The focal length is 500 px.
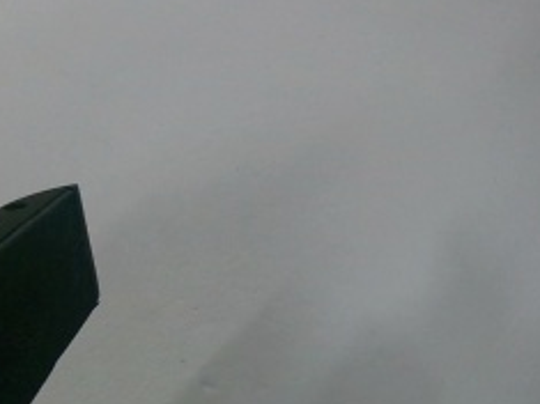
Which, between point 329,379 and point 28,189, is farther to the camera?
point 28,189

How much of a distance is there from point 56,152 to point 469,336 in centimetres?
15.1

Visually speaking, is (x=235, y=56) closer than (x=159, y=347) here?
No

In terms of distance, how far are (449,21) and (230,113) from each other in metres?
0.10

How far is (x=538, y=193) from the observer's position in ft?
0.49

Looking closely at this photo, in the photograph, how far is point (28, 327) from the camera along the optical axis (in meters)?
0.07

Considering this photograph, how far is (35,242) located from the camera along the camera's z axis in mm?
78

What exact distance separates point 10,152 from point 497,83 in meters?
0.18

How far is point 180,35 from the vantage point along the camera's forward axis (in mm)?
219

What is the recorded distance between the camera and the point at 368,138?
17.2 cm

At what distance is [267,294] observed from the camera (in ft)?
0.47

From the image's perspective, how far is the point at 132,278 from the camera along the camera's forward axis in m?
0.15

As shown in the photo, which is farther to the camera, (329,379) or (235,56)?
(235,56)

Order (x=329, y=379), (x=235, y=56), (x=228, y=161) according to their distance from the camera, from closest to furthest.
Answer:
(x=329, y=379), (x=228, y=161), (x=235, y=56)

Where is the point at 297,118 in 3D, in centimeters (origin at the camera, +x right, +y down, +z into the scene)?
(1.0, -3.0, 18.2)

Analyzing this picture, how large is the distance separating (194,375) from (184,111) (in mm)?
100

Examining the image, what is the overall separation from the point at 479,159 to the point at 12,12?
0.22 metres

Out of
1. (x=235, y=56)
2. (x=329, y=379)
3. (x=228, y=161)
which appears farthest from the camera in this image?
(x=235, y=56)

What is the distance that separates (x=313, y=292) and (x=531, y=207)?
73mm

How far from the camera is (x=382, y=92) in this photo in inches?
7.26

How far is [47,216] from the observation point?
0.08 metres

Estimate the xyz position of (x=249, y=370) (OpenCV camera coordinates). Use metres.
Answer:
(-0.005, 0.044, 0.129)

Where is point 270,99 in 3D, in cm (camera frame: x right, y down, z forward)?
(0.0, -3.8, 18.9)
